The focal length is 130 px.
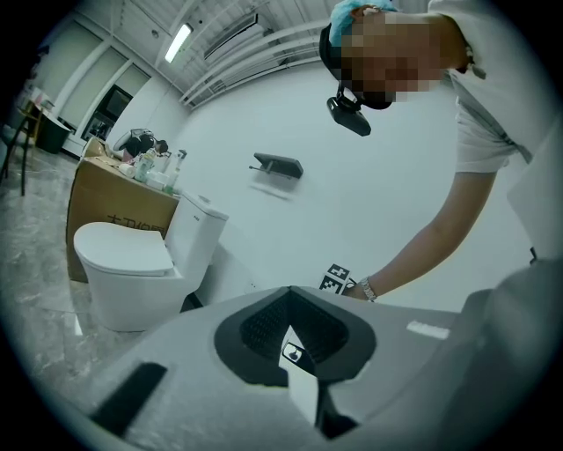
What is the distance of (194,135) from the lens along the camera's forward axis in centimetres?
165.5

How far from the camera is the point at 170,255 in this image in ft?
1.841

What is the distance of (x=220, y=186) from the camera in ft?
3.026

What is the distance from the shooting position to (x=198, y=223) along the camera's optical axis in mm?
500

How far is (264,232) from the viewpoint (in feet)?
2.177

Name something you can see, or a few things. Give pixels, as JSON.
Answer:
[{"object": "cardboard box", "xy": [109, 203]}]

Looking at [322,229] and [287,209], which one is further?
[287,209]

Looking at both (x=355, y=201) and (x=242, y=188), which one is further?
(x=242, y=188)

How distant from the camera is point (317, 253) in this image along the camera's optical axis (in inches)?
21.19

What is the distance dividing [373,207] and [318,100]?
89.2 cm

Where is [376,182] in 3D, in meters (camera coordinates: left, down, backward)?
(-0.393, -0.170, -0.505)

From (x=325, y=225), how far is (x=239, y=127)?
121.2 cm

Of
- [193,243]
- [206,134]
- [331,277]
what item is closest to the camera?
[331,277]

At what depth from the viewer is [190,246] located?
19.53 inches

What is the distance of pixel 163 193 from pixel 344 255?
99.8 centimetres

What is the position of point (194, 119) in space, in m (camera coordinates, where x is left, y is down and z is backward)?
(1.958, -2.206, -2.107)

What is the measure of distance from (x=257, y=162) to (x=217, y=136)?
86.7 centimetres

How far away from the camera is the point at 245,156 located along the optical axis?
890 millimetres
